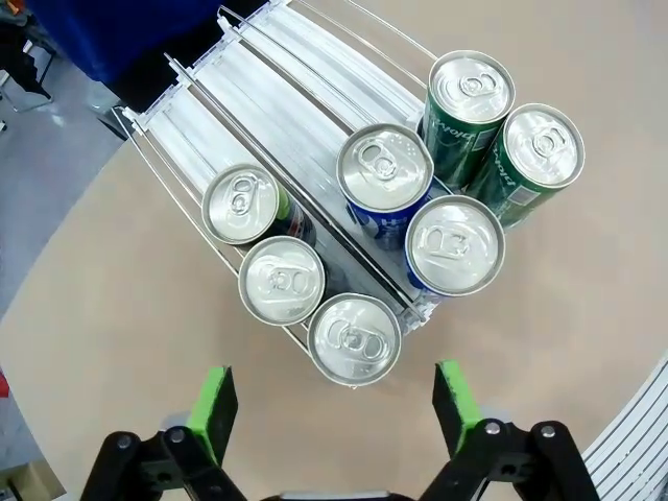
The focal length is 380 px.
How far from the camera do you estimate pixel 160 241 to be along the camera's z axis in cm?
36.9

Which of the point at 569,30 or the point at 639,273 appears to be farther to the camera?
the point at 569,30

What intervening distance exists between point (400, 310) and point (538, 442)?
0.229 meters

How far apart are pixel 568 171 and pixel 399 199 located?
0.327 ft

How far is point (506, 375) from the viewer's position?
0.300 meters

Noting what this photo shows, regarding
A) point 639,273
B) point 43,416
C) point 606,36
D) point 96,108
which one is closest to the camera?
point 639,273

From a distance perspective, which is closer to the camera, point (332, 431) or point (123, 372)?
point (332, 431)

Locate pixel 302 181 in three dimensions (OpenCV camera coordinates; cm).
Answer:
(-3.1, -6.8, 34.6)

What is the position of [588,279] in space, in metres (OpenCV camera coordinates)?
(0.237, 0.024, 0.297)

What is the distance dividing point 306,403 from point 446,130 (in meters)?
0.257

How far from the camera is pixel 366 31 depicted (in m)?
0.362

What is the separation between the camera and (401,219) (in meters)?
0.205

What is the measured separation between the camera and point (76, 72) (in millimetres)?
1608

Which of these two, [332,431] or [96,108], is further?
[96,108]

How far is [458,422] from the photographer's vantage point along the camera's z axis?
114 millimetres

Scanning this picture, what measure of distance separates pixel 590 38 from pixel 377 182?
1.245 ft

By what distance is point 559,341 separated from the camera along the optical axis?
29.5 centimetres

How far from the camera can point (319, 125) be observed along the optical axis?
1.152 ft

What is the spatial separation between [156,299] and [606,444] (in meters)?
0.490

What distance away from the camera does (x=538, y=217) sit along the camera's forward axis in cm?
31.2

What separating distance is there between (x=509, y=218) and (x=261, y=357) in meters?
0.246

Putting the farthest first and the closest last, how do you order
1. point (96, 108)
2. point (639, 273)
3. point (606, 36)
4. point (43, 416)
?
point (96, 108) > point (43, 416) > point (606, 36) > point (639, 273)

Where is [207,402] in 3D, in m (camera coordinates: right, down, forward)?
(-0.046, 0.053, 0.122)
